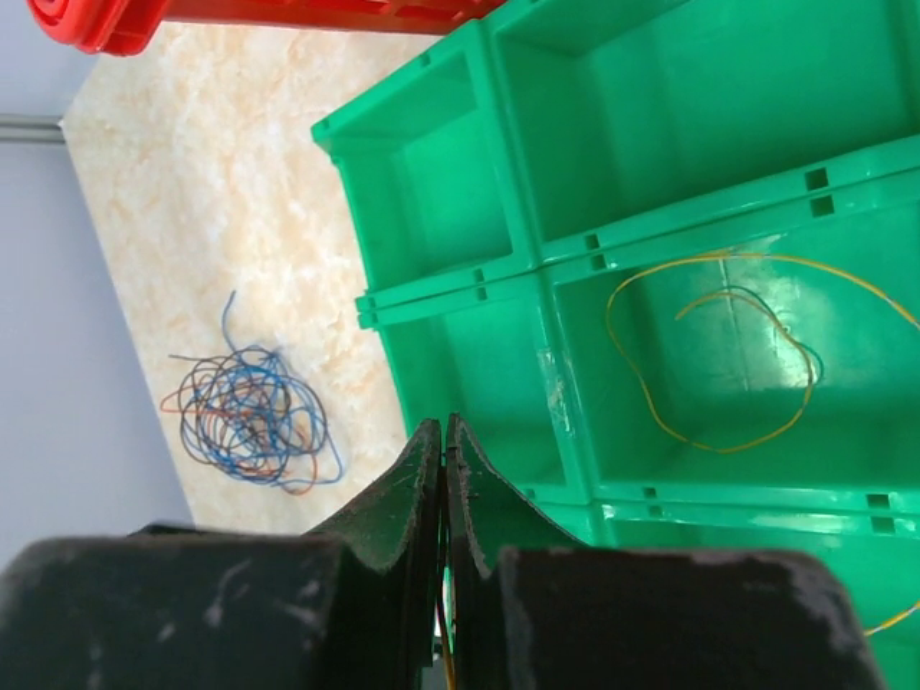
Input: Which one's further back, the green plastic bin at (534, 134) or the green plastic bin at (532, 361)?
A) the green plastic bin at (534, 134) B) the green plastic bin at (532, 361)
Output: B)
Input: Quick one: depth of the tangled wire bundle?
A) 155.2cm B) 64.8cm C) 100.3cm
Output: B)
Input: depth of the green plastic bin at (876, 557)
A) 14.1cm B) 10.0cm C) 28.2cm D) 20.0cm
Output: C)
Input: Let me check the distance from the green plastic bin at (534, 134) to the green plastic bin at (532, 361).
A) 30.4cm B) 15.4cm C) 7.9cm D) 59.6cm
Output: B)
